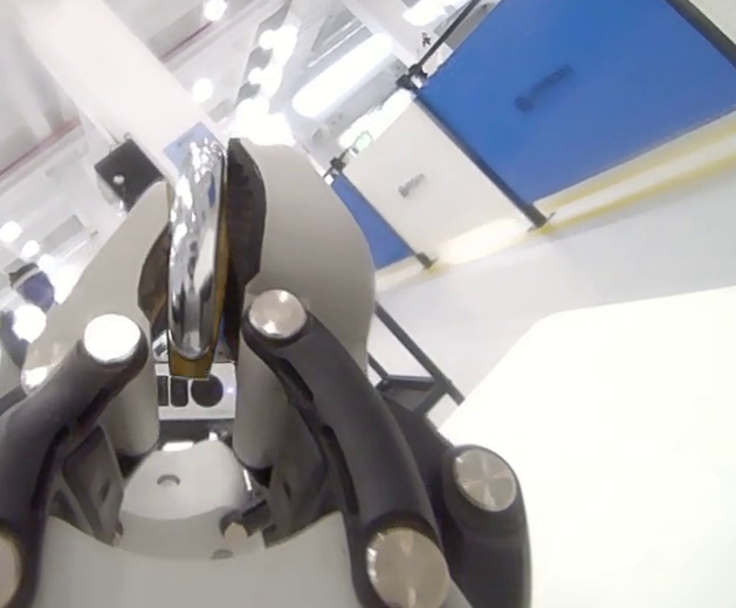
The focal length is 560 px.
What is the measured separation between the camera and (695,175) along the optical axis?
252.5cm

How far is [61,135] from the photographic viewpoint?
13.962 ft

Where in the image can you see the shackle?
(193,255)

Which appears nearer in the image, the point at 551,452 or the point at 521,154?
the point at 551,452

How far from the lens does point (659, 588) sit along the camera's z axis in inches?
13.95

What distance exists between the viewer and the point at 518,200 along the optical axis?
3.335 m

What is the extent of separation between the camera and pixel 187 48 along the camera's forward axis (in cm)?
451.7

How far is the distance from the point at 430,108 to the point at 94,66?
1.881m

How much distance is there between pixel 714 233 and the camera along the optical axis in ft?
6.870

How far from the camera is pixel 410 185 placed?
11.931ft

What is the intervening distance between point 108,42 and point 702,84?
2.563m

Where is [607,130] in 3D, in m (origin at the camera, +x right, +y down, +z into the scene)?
(1.076, -0.792, 2.782)

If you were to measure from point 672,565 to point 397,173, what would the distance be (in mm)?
3389

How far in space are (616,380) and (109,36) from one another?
2.742 m

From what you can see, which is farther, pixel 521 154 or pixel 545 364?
pixel 521 154

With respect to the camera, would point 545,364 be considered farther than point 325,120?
No

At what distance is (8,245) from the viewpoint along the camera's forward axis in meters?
5.014

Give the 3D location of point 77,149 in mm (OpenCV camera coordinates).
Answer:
(-2600, -1352, 4536)
